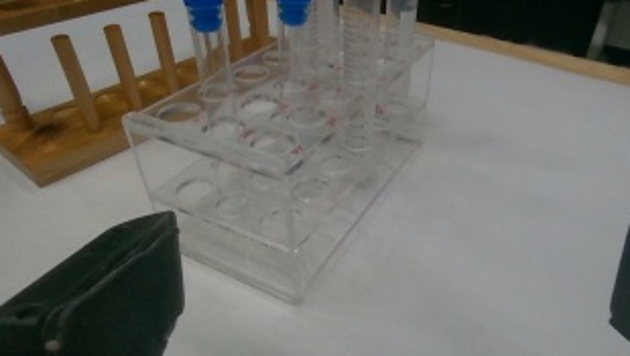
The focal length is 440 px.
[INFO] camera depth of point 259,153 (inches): 6.2
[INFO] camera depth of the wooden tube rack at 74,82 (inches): 10.8
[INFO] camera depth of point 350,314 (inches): 7.4
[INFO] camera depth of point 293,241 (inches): 6.7
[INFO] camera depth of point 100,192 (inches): 10.6
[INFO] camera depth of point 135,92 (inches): 12.0
